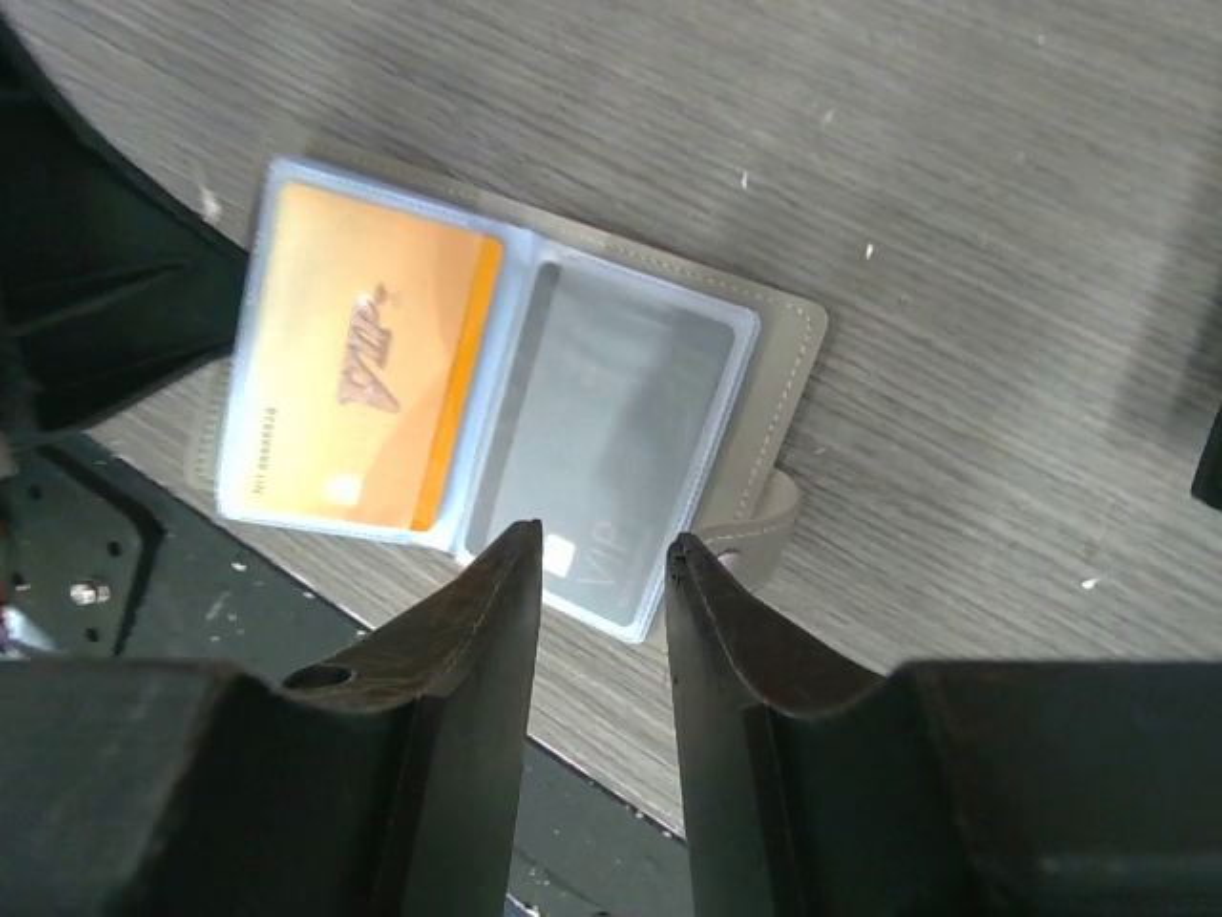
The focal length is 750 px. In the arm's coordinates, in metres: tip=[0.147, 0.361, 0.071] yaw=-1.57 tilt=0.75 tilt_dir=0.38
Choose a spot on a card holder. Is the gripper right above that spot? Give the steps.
Card holder: pixel (617, 459)
Where the gripper would land: (668, 491)
Gap right in the picture ~ -0.014 m
Gap up in the picture ~ 0.008 m
Picture right, in the arm's axes = (cos(yaw), sin(yaw)) = (cos(-1.57), sin(-1.57)) = (0.001, -1.000)
Picture up, in the arm's axes = (-sin(yaw), cos(yaw)) = (1.000, 0.001)
Move = gap right * picture right + gap up * picture up = -0.014 * (0.001, -1.000) + 0.008 * (1.000, 0.001) = (0.008, 0.014) m
Goal = tip + move = (0.147, 0.361) + (0.008, 0.014) = (0.155, 0.375) m
Length of the move = sqrt(0.008**2 + 0.014**2) = 0.016 m
Lined up (within 0.02 m)? 0.016 < 0.02, so yes
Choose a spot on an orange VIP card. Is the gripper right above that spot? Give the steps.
Orange VIP card: pixel (375, 300)
Where the gripper would land: (668, 491)
Gap right in the picture ~ -0.067 m
Gap up in the picture ~ 0.048 m
Picture right, in the arm's axes = (cos(yaw), sin(yaw)) = (cos(-1.57), sin(-1.57)) = (0.001, -1.000)
Picture up, in the arm's axes = (-sin(yaw), cos(yaw)) = (1.000, 0.001)
Move = gap right * picture right + gap up * picture up = -0.067 * (0.001, -1.000) + 0.048 * (1.000, 0.001) = (0.048, 0.067) m
Goal = tip + move = (0.147, 0.361) + (0.048, 0.067) = (0.195, 0.428) m
Length of the move = sqrt(0.048**2 + 0.067**2) = 0.082 m
Lined up (within 0.02 m)? 0.082 >= 0.02, so no
